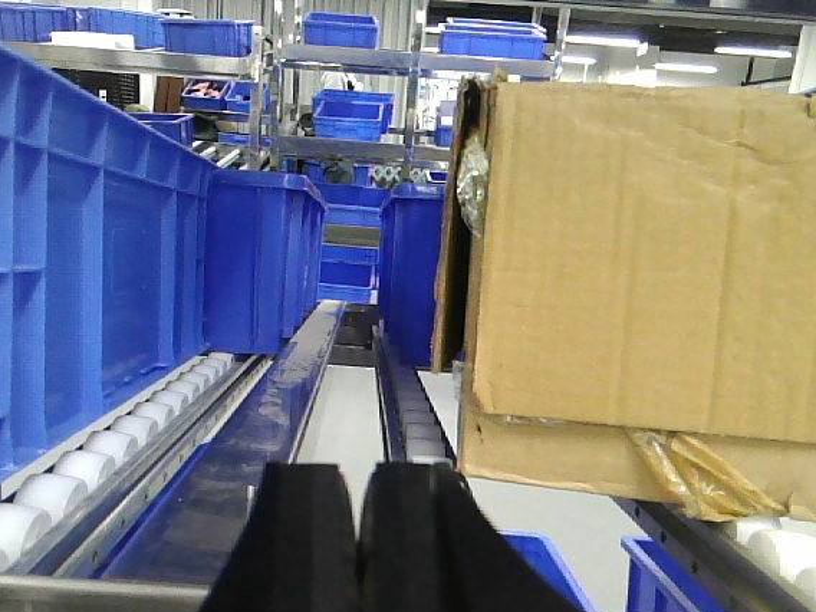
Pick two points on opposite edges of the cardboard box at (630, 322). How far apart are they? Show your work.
True span ≈ 18.6 cm
Endpoints: (620, 496), (644, 87)
Span in the image = √((644 - 620)² + (496 - 87)²) = 410 px
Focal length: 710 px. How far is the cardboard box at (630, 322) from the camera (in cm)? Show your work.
Depth = focal length × true span / span in the image = 710 × 18.6 / 410 = 32.2 cm
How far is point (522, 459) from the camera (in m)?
0.34
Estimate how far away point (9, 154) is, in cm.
26.8
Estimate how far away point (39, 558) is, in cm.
28.8
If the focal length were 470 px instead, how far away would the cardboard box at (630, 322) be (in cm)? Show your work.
Depth = focal length × true span / span in the image = 470 × 18.6 / 410 = 21.3 cm
